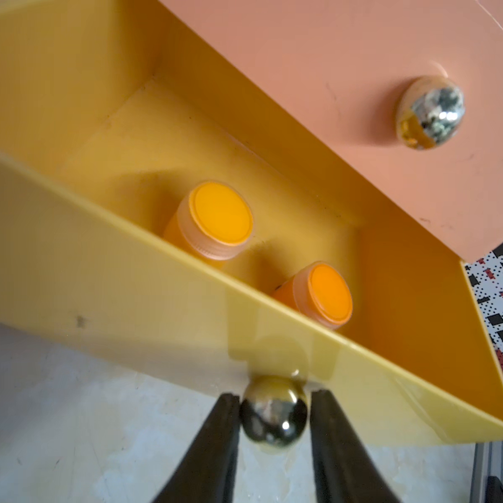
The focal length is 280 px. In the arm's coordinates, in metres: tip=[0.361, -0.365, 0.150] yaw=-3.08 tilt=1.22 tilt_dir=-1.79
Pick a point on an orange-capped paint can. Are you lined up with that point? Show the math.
Orange-capped paint can: at (315, 292)
Where the gripper would land, going straight down: (273, 408)
Gap right in the picture ≈ 0.024 m
Gap up in the picture ≈ 0.050 m
Picture right, in the arm's axes = (cos(yaw), sin(yaw)) = (cos(-3.08), sin(-3.08)) = (-0.998, -0.062)
Picture up, in the arm's axes = (-sin(yaw), cos(yaw)) = (0.062, -0.998)
Move = gap right × picture right + gap up × picture up = 0.024 × (-0.998, -0.062) + 0.050 × (0.062, -0.998) = (-0.021, -0.051) m
Goal = tip + move = (0.361, -0.365) + (-0.021, -0.051) = (0.340, -0.416) m
Distance to move = √((-0.021)² + (-0.051)²) = 0.055 m
Lined up (within 0.02 m)? 0.055 ≥ 0.02, so no
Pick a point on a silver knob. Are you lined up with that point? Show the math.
Silver knob: at (429, 114)
Where the gripper would land, going straight down: (273, 408)
Gap right in the picture ≈ 0.010 m
Gap up in the picture ≈ 0.074 m
Picture right, in the arm's axes = (cos(yaw), sin(yaw)) = (cos(-3.08), sin(-3.08)) = (-0.998, -0.062)
Picture up, in the arm's axes = (-sin(yaw), cos(yaw)) = (0.062, -0.998)
Move = gap right × picture right + gap up × picture up = 0.010 × (-0.998, -0.062) + 0.074 × (0.062, -0.998) = (-0.005, -0.074) m
Goal = tip + move = (0.361, -0.365) + (-0.005, -0.074) = (0.356, -0.439) m
Distance to move = √((-0.005)² + (-0.074)²) = 0.074 m
Lined up (within 0.02 m)? 0.074 ≥ 0.02, so no
